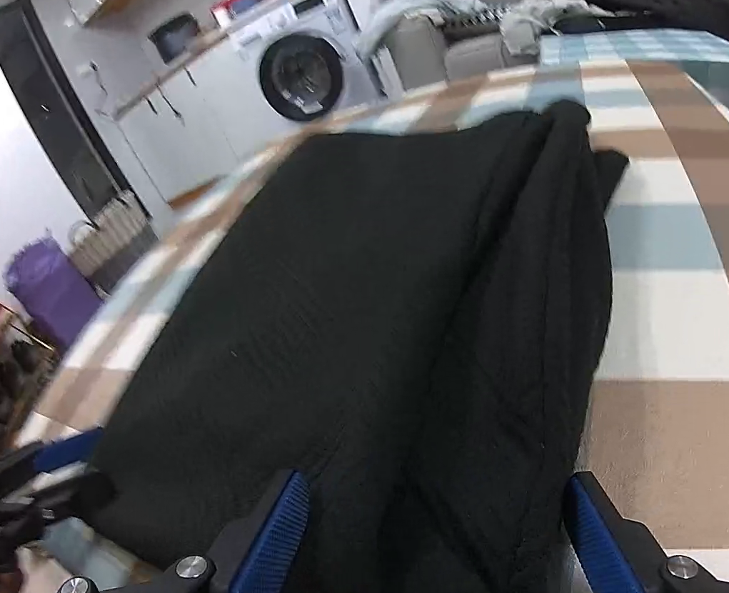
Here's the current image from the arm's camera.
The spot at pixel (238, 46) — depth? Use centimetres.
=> Looks like 192.1 cm.
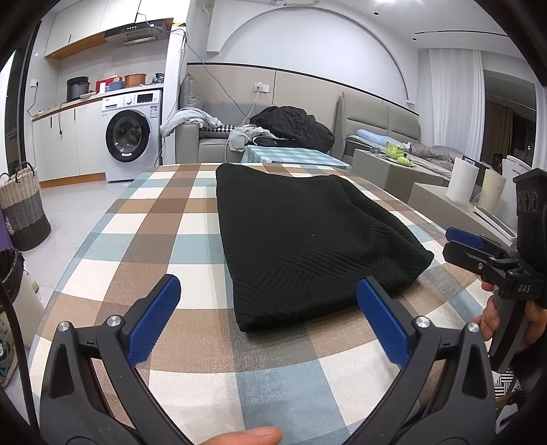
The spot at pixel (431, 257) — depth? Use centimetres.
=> Looks like 20.9 cm.
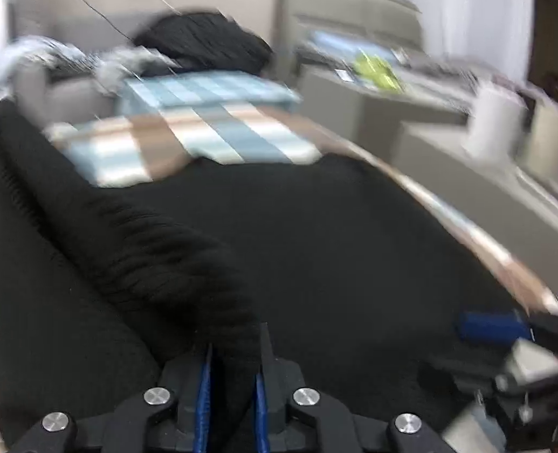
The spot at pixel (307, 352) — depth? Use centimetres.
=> Looks like 18.7 cm.
